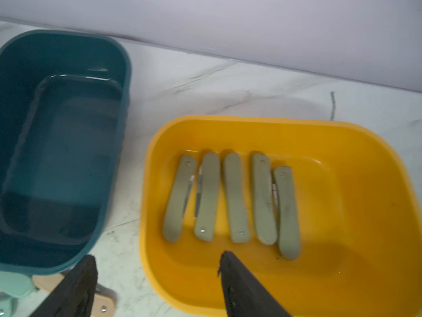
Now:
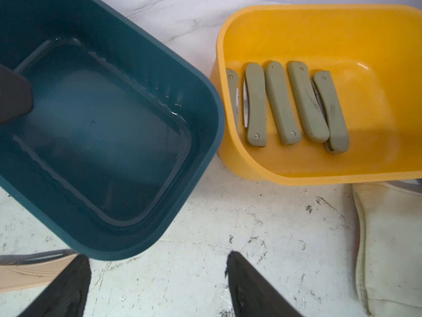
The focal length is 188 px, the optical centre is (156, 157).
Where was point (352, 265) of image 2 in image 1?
out of view
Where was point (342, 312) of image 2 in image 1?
out of view
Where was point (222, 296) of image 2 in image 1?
out of view
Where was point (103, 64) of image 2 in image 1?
hidden
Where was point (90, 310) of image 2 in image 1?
out of view
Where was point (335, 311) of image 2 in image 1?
out of view
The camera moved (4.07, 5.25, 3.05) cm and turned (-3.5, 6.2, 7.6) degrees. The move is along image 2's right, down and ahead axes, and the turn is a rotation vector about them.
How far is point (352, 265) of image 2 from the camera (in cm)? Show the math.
In image 1: out of view, so can't triangulate
Depth ~ 19.7 cm
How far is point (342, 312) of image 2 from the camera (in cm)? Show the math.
In image 1: out of view, so can't triangulate
Depth ~ 18.7 cm
